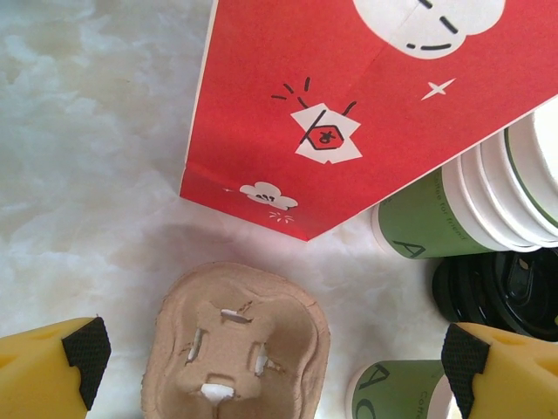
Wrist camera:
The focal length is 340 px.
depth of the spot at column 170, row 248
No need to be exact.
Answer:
I'd estimate 24 cm.
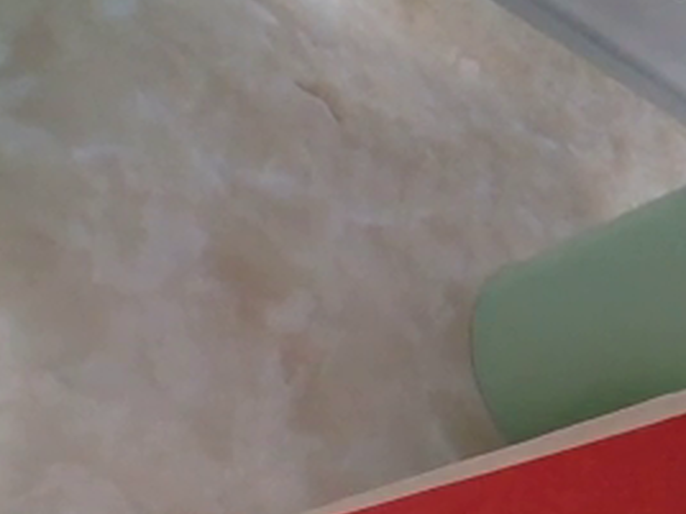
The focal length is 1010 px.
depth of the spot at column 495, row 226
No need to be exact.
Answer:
I'd estimate 50 cm.
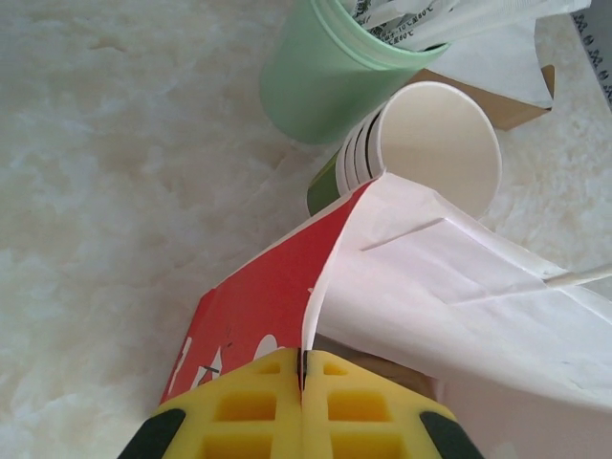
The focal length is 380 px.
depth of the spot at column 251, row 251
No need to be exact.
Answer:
I'd estimate 33 cm.
